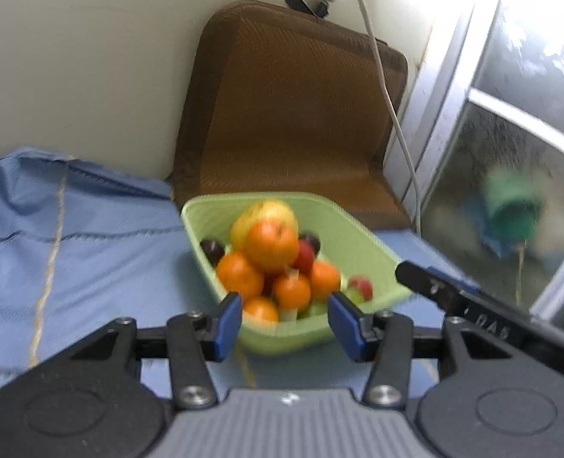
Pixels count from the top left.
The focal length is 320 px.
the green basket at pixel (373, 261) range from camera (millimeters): 309
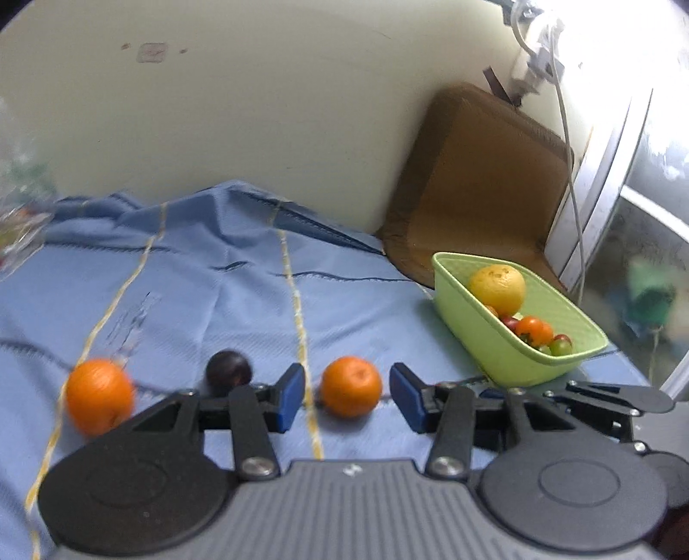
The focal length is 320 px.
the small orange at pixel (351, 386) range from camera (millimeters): 178
